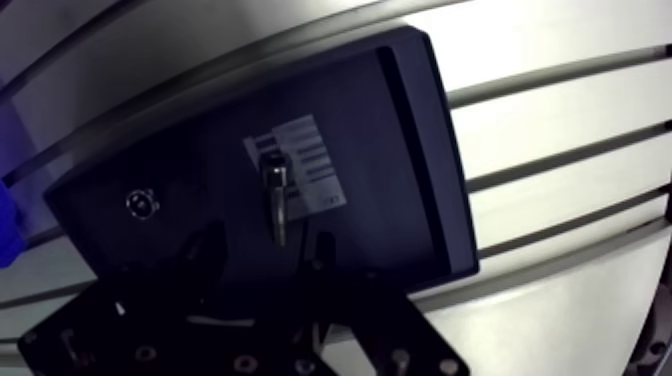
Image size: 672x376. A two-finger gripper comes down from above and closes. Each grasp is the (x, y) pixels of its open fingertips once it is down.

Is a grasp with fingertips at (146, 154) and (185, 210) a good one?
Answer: No

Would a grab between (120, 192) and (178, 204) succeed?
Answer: Yes

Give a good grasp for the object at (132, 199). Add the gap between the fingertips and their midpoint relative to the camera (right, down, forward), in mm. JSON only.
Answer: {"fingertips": [[123, 171], [173, 219]], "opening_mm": 39, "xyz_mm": [-100, -2, 192]}

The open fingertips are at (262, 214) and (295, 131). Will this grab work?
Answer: No

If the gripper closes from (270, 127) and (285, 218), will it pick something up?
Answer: No

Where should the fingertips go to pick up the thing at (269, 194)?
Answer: [[223, 178], [331, 197]]

